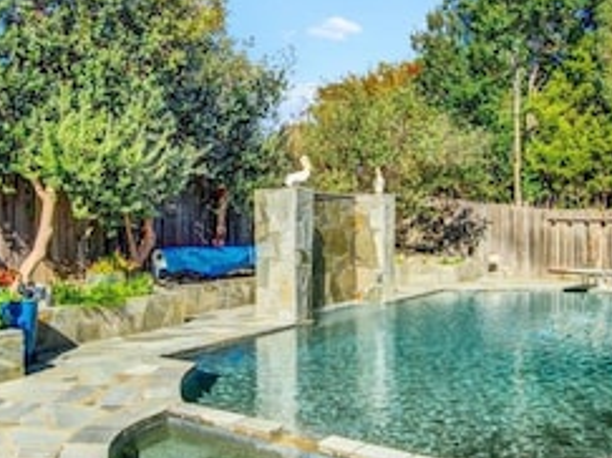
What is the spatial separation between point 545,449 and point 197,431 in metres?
2.66

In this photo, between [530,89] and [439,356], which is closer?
[439,356]

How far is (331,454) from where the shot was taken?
17.1ft

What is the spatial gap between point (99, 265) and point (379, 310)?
531 centimetres

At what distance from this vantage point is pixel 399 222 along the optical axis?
749 inches

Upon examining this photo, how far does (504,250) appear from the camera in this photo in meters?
20.2

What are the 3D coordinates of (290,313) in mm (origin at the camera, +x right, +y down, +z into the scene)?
(-292, 1326, 11423)

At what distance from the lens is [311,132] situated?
19.6m

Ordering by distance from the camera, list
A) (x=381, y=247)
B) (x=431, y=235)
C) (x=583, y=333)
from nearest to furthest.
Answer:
(x=583, y=333) < (x=381, y=247) < (x=431, y=235)

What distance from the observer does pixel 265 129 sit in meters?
14.1

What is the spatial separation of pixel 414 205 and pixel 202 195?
21.4 feet

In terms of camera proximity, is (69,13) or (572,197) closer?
(69,13)

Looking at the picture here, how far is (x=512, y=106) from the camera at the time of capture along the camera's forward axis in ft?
90.8

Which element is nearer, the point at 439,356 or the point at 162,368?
the point at 162,368

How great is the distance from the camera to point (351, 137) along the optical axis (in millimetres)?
19239

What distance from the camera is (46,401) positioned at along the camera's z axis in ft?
19.9

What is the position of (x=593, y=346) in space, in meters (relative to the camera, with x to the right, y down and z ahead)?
(3.72, 1.56, 10.27)

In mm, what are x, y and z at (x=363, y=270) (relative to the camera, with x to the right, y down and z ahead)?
(1074, 835, 14794)

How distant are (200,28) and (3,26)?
3.36m

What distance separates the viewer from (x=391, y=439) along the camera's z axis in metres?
5.85

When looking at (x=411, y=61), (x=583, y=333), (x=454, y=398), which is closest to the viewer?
(x=454, y=398)

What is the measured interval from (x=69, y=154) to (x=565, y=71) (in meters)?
22.0

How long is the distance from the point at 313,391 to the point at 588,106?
20834mm
